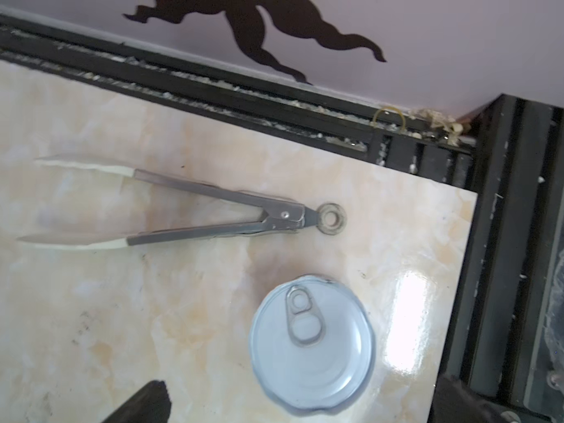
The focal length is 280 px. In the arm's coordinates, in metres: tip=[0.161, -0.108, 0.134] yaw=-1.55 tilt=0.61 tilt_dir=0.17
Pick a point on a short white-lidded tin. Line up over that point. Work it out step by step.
Short white-lidded tin: pixel (312, 345)
Spot straight below the gripper: (309, 342)
Gap right in the picture: about 0.002 m
Gap up in the picture: about -0.002 m
Picture right, in the arm's axes = (cos(yaw), sin(yaw)) = (cos(-1.55), sin(-1.55)) = (0.021, -1.000)
Picture up, in the arm's axes = (-sin(yaw), cos(yaw)) = (1.000, 0.021)
Move = gap right * picture right + gap up * picture up = 0.002 * (0.021, -1.000) + (-0.002) * (1.000, 0.021) = (-0.002, -0.002) m
New position = tip + move = (0.161, -0.108) + (-0.002, -0.002) = (0.159, -0.110) m
Length of the move = sqrt((-0.002)^2 + (-0.002)^2) = 0.003 m
Lined up to begin with (within 0.02 m)? 0.003 < 0.02, so yes
